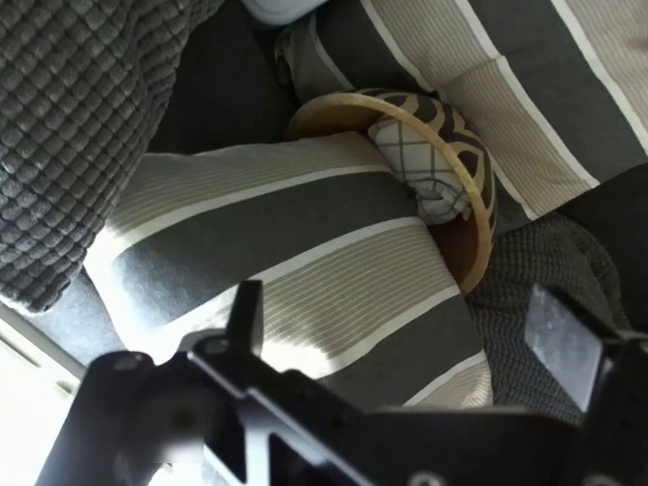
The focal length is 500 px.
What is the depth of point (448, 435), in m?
0.089
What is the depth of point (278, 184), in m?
0.464
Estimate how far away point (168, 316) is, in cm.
39.1
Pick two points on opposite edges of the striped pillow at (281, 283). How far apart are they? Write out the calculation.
True span: about 34.8 cm
Edge pixels: (105, 303), (444, 265)
Apparent span = sqrt((444 - 105)^2 + (303 - 265)^2) = 341 px
